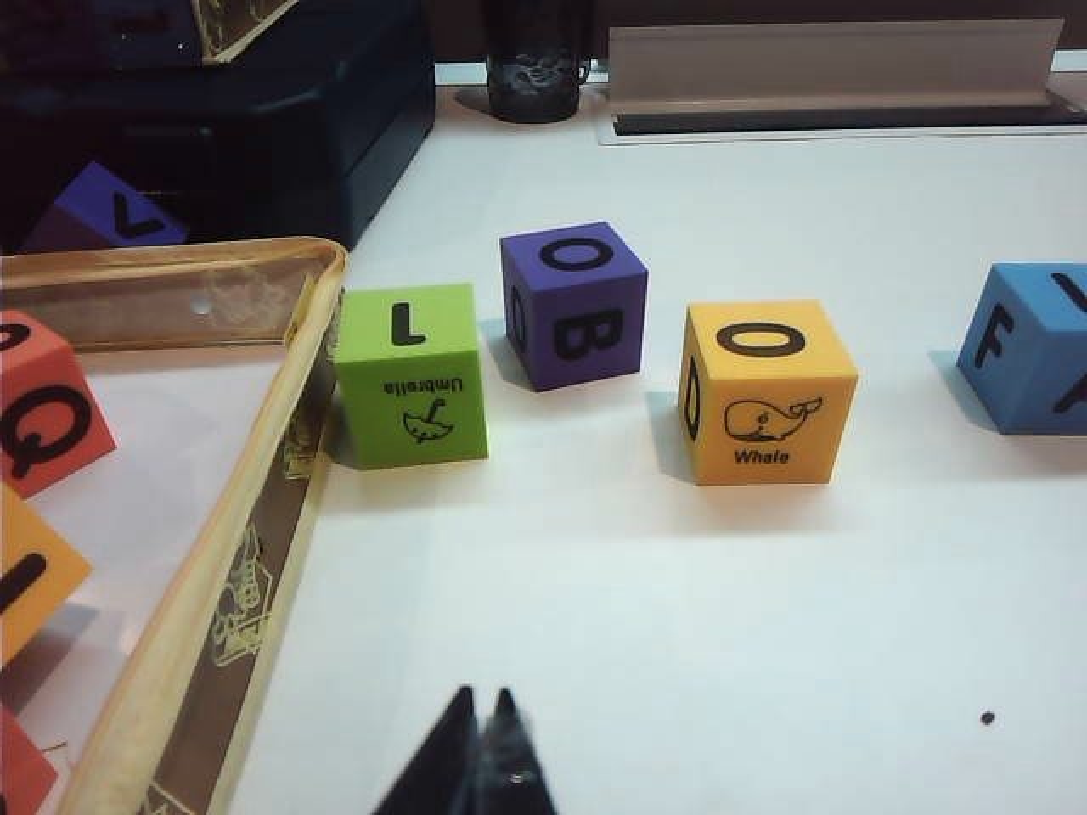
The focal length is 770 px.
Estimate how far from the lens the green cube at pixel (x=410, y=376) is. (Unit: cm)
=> 27.4 centimetres
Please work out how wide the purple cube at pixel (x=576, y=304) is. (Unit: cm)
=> 6.5 centimetres
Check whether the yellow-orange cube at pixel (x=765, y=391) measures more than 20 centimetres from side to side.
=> No
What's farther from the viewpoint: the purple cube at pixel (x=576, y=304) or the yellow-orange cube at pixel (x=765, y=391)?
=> The purple cube
